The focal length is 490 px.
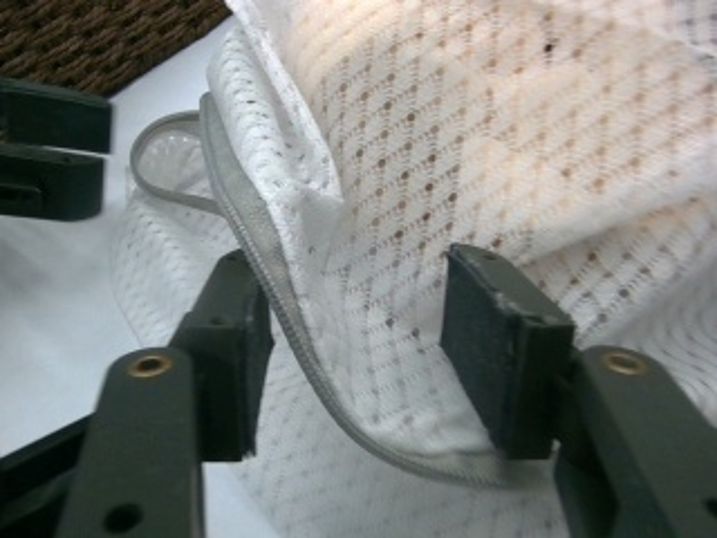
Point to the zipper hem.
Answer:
(299, 339)

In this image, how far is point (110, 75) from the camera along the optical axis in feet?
0.992

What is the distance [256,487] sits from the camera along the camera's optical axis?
0.143 m

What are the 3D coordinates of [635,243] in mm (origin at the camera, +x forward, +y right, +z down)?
(115, 63, -6)

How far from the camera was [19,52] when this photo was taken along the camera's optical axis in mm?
257

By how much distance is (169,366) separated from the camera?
0.066 meters

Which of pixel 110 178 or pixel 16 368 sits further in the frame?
pixel 110 178

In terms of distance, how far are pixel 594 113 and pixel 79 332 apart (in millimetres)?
193

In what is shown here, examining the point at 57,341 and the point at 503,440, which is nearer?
the point at 503,440

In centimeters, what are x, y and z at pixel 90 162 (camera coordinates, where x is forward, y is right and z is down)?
(17.0, -9.7, -3.9)

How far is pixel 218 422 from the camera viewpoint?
73mm

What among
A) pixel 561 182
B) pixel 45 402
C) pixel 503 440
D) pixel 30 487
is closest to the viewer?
pixel 30 487

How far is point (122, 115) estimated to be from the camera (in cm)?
29.5

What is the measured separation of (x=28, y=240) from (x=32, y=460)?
213mm

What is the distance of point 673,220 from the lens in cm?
11.5

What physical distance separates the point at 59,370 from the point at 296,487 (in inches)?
4.05

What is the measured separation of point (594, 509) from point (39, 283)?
0.226m

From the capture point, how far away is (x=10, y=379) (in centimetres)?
17.6
